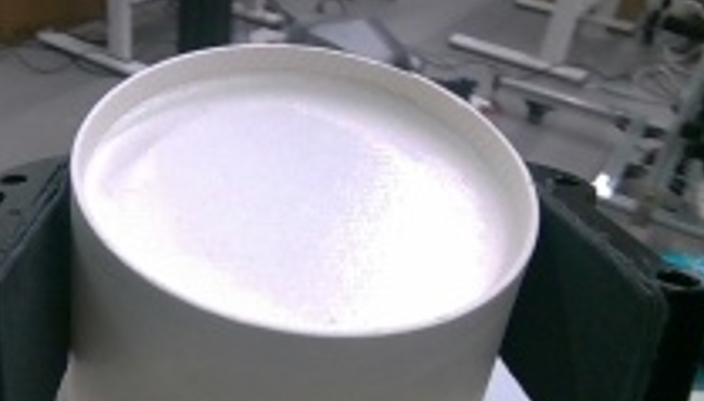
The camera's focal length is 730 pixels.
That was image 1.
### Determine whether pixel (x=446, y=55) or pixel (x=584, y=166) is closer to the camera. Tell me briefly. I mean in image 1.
Pixel (x=584, y=166) is closer.

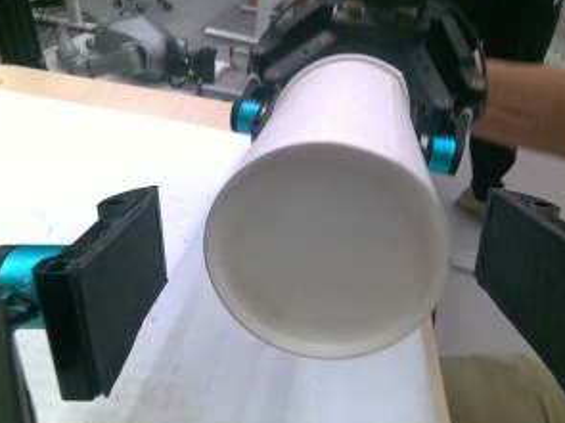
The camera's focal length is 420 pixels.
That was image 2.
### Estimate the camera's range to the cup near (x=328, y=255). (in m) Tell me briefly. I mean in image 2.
It's roughly 0.08 m from the lens.

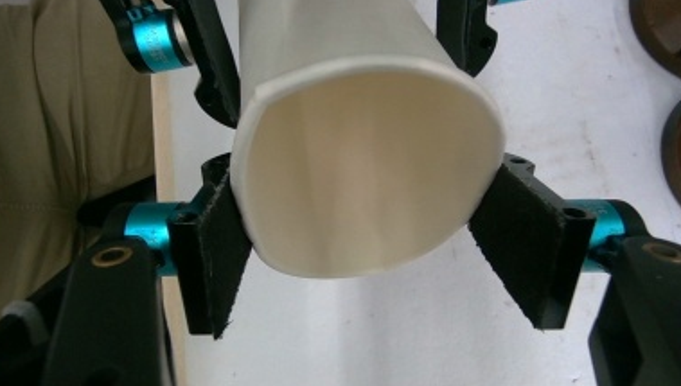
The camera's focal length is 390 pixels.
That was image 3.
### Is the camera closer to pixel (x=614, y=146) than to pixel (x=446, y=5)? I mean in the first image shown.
yes

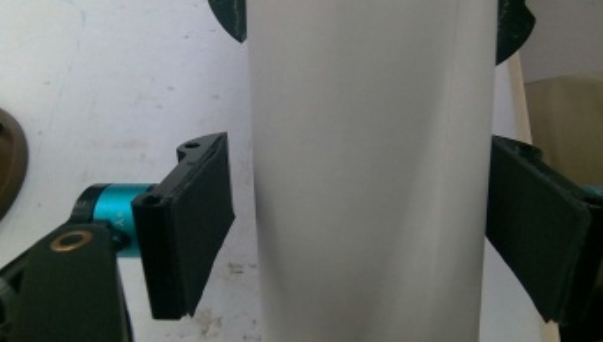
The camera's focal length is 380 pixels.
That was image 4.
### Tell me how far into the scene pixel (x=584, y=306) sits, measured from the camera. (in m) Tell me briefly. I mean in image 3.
I'd estimate 0.23 m.

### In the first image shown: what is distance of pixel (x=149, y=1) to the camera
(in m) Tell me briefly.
Approximately 2.83 m.

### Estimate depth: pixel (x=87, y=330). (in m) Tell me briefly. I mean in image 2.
About 0.07 m.

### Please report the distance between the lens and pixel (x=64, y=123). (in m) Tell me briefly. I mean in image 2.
Depth: 0.47 m.

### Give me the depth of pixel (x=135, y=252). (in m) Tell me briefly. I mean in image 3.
I'd estimate 0.07 m.

